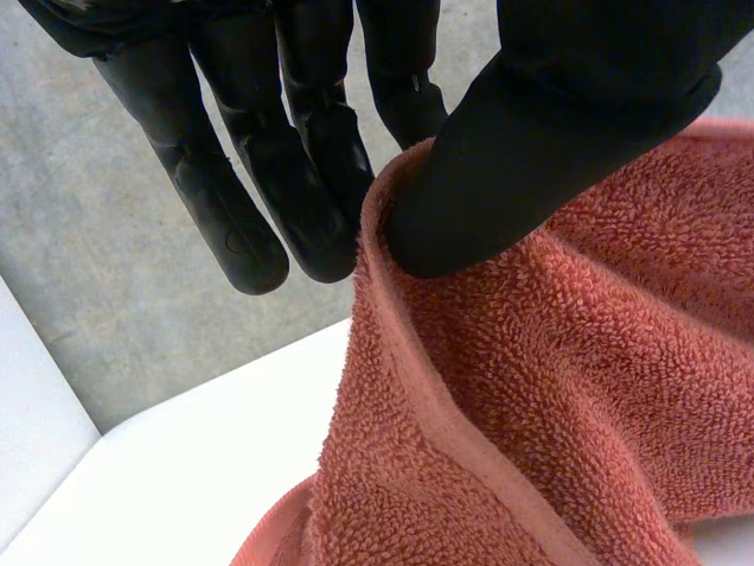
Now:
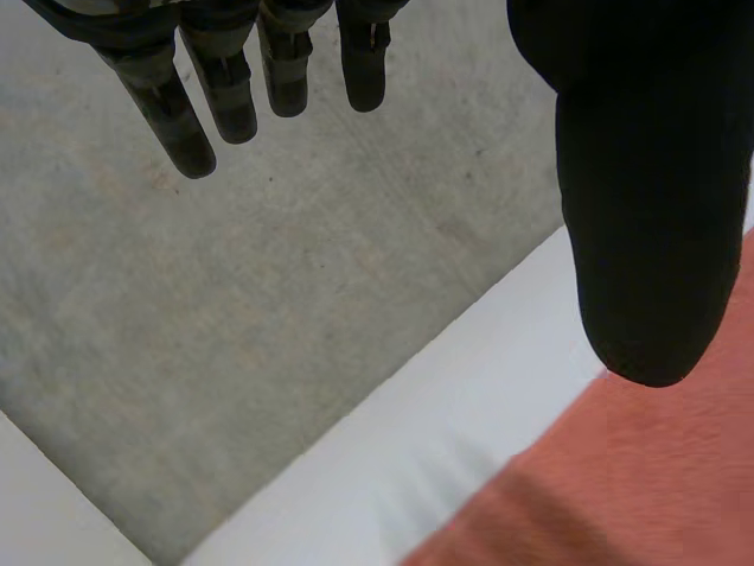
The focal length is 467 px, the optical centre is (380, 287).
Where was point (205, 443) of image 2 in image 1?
[164, 323]
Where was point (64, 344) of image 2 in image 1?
[50, 189]
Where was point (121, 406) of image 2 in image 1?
[92, 265]
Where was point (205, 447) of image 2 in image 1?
[163, 327]
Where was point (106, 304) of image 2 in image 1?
[99, 161]
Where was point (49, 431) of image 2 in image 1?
[18, 268]
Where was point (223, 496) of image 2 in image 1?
[169, 377]
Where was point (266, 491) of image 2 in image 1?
[210, 384]
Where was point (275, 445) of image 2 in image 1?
[230, 344]
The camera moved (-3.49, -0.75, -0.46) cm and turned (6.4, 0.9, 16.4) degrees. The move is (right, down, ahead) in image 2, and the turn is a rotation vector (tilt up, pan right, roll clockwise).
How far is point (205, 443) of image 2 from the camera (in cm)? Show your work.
Match in image 1: (164, 323)
Lens distortion: small
Without the rotation = (164, 323) rotated by (-6.4, -0.9, -16.4) degrees = (177, 439)
Parallax in x = 177 - 205 = -28 px
Pixels from centre = 177 - 380 = -203 px
Depth = (focal length × move right - pixels from centre × move ahead) / parallax = (467 × (-3.49) - (-203) × (-0.46)) / (-28) = (-1629.83 - 93.38) / (-28) = -1723.21 / (-28) = 61.5 cm
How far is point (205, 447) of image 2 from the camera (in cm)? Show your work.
Match in image 1: (163, 327)
Lens distortion: small
Without the rotation = (163, 327) rotated by (-6.4, -0.9, -16.4) degrees = (177, 443)
Parallax in x = 177 - 205 = -28 px
Pixels from centre = 177 - 380 = -203 px
Depth = (focal length × move right - pixels from centre × move ahead) / parallax = (467 × (-3.49) - (-203) × (-0.46)) / (-28) = (-1629.83 - 93.38) / (-28) = -1723.21 / (-28) = 61.5 cm
